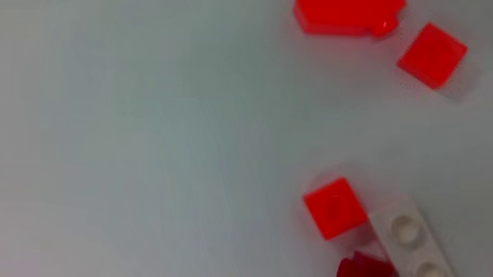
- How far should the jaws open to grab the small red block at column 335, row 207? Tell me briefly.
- Measured across, the small red block at column 335, row 207 comes to 0.6 in.
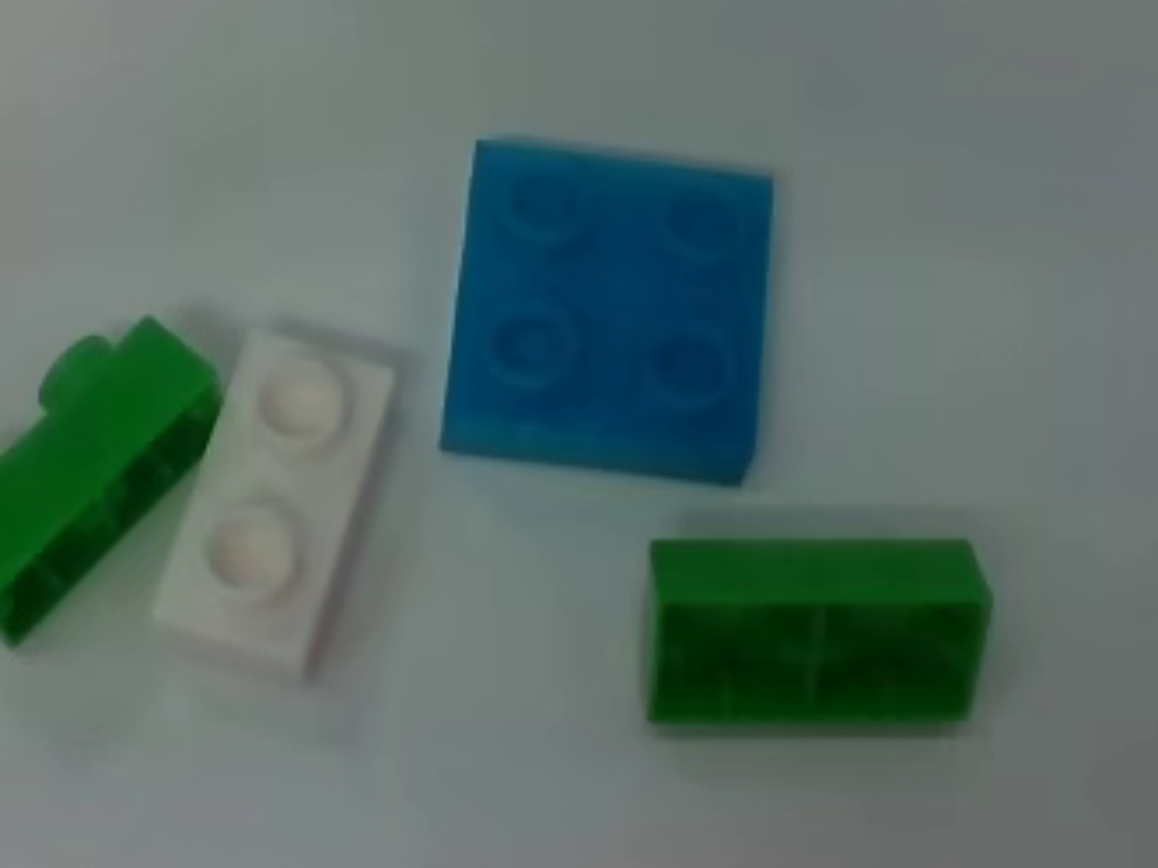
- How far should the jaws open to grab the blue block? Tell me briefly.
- Measured across, the blue block comes to 1.2 in.
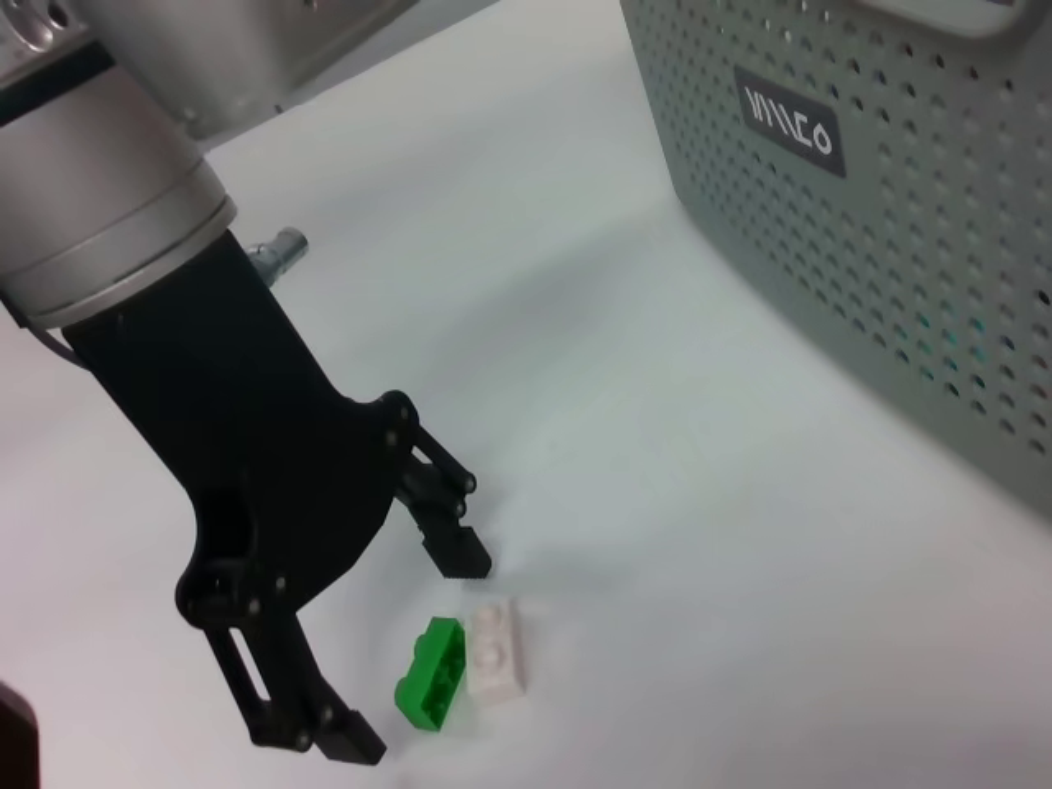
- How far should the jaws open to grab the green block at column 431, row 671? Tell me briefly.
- Measured across, the green block at column 431, row 671 comes to 0.7 in.
